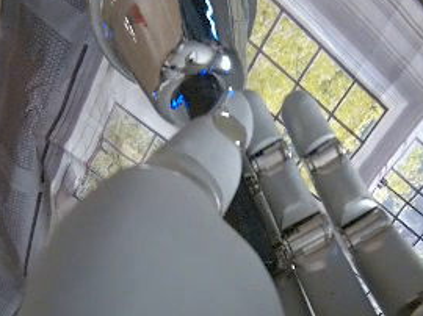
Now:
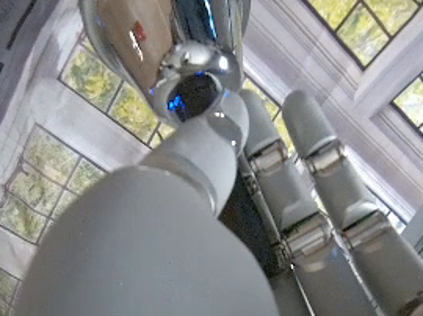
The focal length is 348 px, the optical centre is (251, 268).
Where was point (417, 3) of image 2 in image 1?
out of view
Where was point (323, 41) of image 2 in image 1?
[406, 5]
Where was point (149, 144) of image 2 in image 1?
hidden
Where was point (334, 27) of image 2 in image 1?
out of view
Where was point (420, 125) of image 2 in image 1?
out of view
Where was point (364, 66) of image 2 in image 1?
out of view
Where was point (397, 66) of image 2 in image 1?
out of view
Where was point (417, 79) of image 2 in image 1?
out of view
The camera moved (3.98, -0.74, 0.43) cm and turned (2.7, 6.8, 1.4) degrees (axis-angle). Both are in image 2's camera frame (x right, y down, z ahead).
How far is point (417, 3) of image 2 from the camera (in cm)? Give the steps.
Same point in image 1: out of view, so can't triangulate
Depth ≈ 50.2 cm
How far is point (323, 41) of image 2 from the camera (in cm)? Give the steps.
Same point in image 1: (406, 5)
Lens distortion: small, but non-square pixels can throw off triangulation
Depth ≈ 50.7 cm
